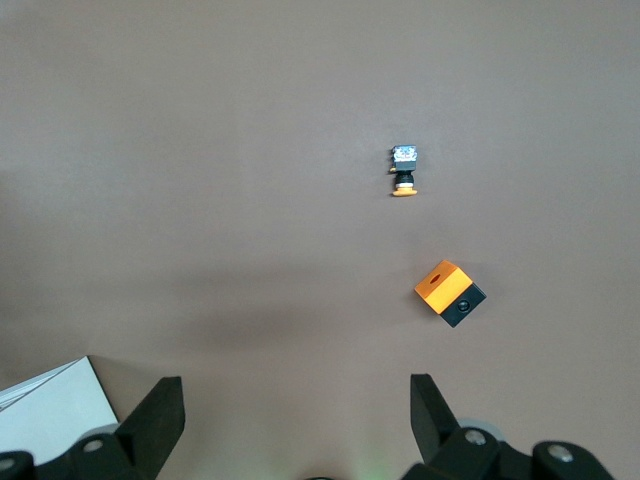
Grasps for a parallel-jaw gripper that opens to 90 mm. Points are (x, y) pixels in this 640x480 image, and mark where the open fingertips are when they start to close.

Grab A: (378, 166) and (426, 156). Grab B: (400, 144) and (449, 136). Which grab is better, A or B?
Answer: A

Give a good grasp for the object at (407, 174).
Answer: [[385, 171], [418, 170]]

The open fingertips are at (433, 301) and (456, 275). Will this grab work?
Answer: No

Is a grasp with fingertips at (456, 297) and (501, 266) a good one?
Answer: No

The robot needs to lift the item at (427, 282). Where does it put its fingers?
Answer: [[431, 314], [468, 271]]

